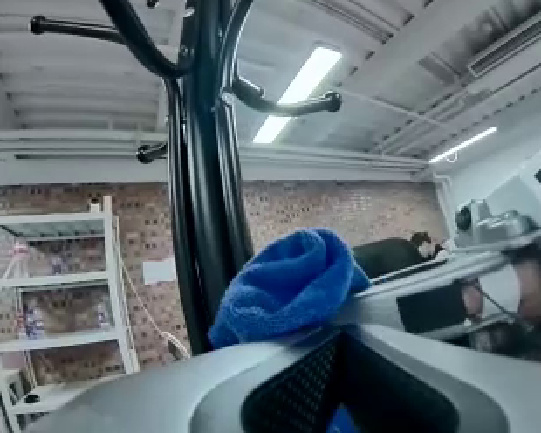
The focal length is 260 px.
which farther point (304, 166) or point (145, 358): point (304, 166)
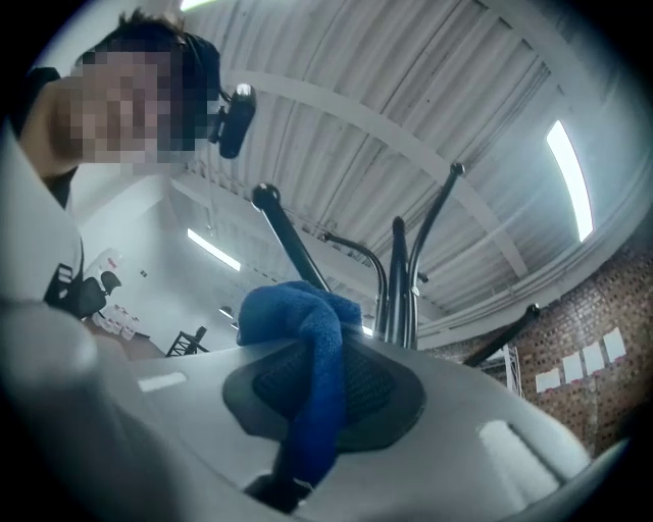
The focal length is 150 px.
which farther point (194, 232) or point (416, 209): point (194, 232)
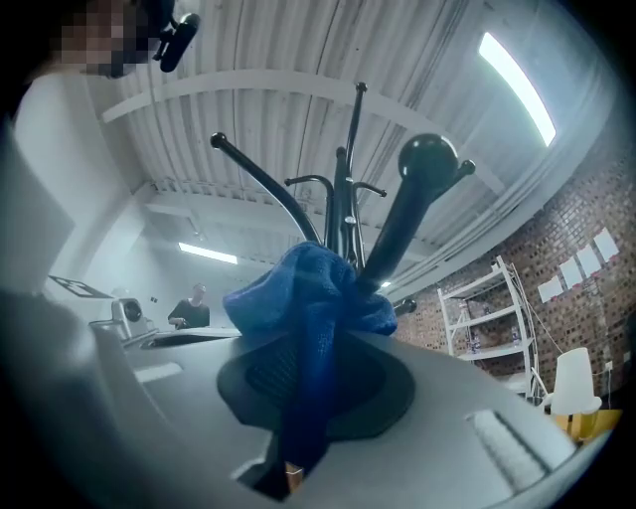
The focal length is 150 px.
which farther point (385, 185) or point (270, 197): point (270, 197)
